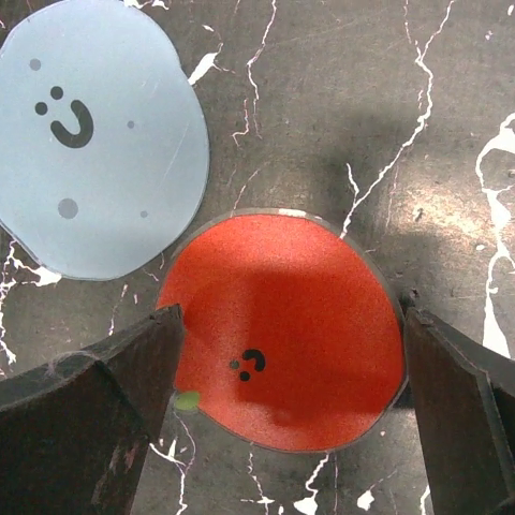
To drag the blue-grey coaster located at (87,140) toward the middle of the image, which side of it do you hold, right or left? right
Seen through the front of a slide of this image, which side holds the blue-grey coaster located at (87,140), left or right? left
